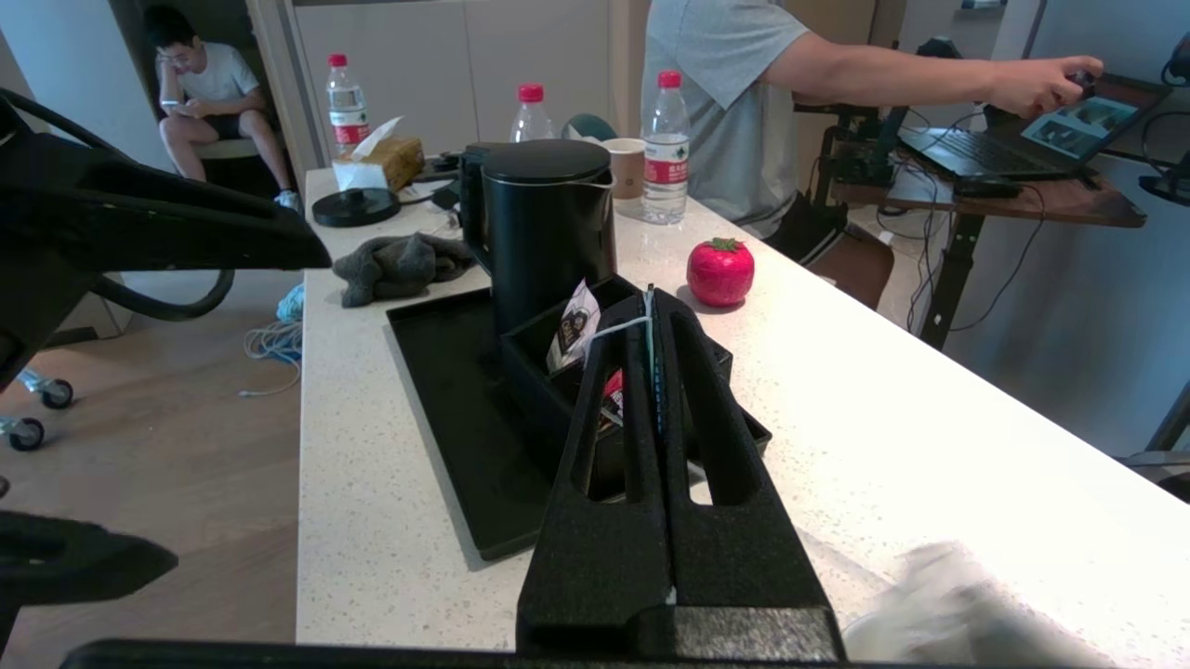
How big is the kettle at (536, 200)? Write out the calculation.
Real size ~ 16.4 cm
Opposite edges: (531, 141), (547, 309)
Apparent size = sqrt((547 - 531)**2 + (309 - 141)**2) = 169 px
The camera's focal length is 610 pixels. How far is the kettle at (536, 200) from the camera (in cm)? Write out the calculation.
Depth = focal length * real size / apparent size = 610 * 16.4 / 169 = 59.2 cm
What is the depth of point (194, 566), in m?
1.41
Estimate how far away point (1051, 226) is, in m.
1.47
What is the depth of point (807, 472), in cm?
47.1
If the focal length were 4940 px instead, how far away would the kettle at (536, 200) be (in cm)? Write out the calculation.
Depth = focal length * real size / apparent size = 4940 * 16.4 / 169 = 479.4 cm
